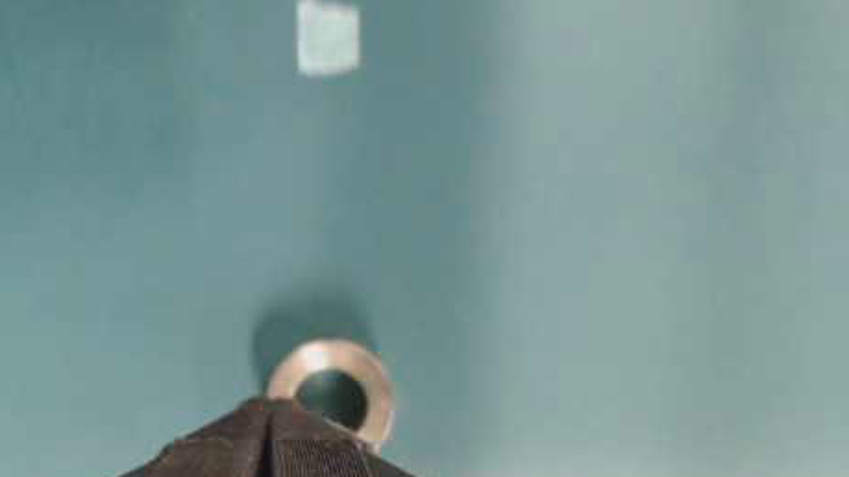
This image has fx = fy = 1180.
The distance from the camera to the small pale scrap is 23 cm.
